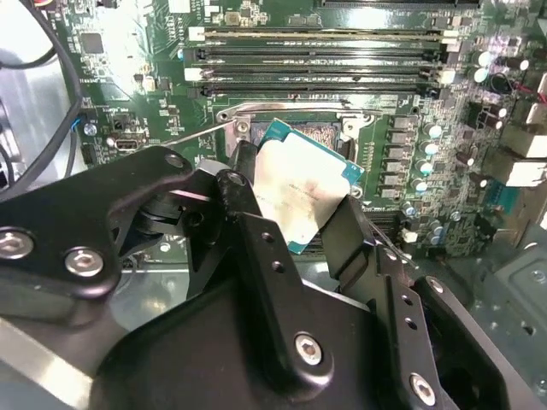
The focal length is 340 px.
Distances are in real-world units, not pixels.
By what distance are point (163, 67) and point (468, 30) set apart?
0.615 ft

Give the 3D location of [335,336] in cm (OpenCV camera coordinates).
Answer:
(1.5, 3.1, 7.8)

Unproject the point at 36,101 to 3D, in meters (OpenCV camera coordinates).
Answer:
(-0.160, -0.069, 0.226)

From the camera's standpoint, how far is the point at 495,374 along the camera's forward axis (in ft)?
0.279

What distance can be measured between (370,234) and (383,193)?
0.127m

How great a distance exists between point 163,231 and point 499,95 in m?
0.231

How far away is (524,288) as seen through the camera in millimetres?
213

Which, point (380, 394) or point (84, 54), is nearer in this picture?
point (380, 394)

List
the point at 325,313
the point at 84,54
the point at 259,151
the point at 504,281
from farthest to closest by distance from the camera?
the point at 504,281 > the point at 84,54 > the point at 259,151 > the point at 325,313

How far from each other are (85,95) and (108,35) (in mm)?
41

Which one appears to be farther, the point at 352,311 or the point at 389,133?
the point at 389,133

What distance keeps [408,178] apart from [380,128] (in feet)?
0.152

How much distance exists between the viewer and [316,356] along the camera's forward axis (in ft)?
0.204

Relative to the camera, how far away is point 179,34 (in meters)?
0.198

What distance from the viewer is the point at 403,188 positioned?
0.253 metres

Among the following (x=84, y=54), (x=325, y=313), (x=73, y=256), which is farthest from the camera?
(x=84, y=54)

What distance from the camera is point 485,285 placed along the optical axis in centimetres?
24.1

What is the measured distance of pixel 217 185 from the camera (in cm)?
10.9

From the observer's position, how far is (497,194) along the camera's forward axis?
25.2 cm

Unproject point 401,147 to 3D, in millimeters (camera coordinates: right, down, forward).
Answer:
(88, -38, 231)

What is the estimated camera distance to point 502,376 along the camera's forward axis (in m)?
0.085

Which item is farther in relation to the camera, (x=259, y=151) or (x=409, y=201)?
(x=409, y=201)

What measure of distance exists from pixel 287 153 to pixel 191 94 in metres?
0.090
